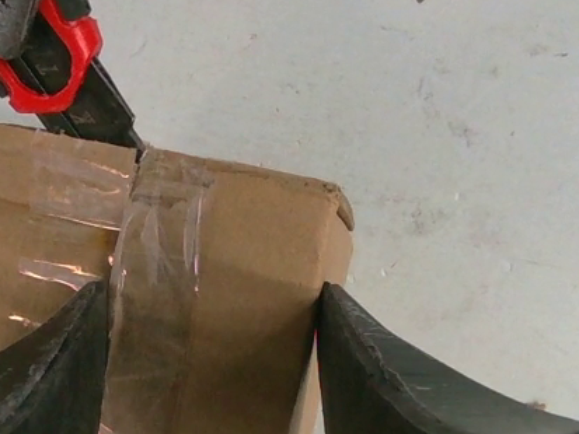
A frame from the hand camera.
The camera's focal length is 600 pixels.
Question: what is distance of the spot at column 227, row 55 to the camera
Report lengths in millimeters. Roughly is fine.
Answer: 263 mm

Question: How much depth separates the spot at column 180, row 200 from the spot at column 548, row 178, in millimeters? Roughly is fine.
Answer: 103 mm

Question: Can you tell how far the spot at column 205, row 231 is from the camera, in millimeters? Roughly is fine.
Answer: 141 mm

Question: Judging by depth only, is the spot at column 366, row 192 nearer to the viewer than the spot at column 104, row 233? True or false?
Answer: False

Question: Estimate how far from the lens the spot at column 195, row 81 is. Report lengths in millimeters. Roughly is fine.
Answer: 265 mm

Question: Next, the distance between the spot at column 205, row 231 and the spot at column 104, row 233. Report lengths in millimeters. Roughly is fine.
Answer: 25 mm

